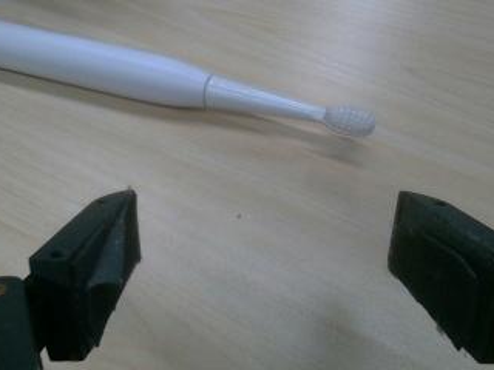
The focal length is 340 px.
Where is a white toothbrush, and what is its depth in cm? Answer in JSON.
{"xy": [127, 73], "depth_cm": 17.1}
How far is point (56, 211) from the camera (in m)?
0.148
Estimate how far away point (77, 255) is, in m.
0.064
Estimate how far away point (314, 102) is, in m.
0.184
